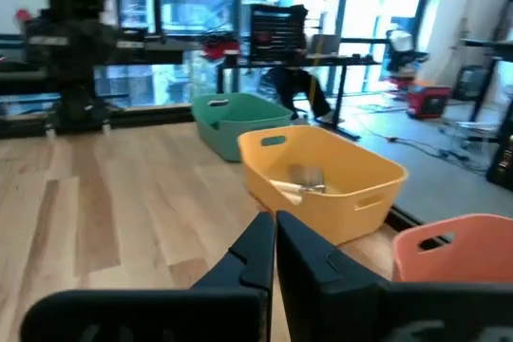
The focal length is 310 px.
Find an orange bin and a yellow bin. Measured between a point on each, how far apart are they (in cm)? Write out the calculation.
Orange bin: at (493, 251), depth ≈ 27.4 cm
Yellow bin: at (344, 213), depth ≈ 31.5 cm
Gap across the image ≈ 12.5 cm
Depth gap = 31.5 − 27.4 = 4.1 cm
Straight-line distance = √(gap across the image² + depth gap²) = √(12.5² + 4.1²) = 13.2 cm
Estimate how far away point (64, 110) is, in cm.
63.5
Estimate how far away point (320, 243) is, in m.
0.077
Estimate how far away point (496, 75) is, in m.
3.326
